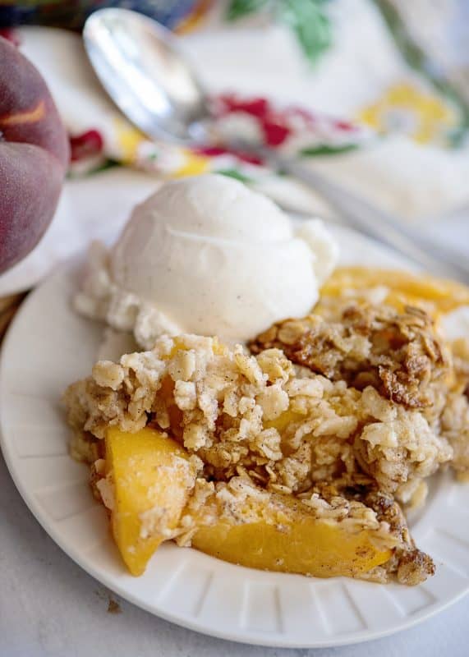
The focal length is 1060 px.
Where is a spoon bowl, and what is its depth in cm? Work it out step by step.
Pixel: (145, 74)
Edge pixels: (94, 11), (200, 140)
Span in the image = √((200 - 94)² + (140 - 11)²) = 167 px
True span ≈ 6.4 cm
Distance from the camera = focal length × true span / span in the image = 1060 × 6.4 / 167 = 40.6 cm
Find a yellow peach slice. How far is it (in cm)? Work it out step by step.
Pixel: (292, 541)
Edge pixels: (197, 531), (391, 553)
Span in the image = √((391 - 197)² + (553 - 531)²) = 195 px
True span ≈ 4.9 cm
Distance from the camera = focal length × true span / span in the image = 1060 × 4.9 / 195 = 26.6 cm
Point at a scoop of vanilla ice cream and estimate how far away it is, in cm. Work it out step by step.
Pixel: (207, 265)
Edge pixels: (84, 285), (335, 245)
Span in the image = √((335 - 84)² + (285 - 245)²) = 254 px
True span ≈ 7.5 cm
Distance from the camera = focal length × true span / span in the image = 1060 × 7.5 / 254 = 31.3 cm
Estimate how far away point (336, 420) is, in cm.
27.9
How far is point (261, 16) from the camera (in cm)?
45.3
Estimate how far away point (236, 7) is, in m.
0.454
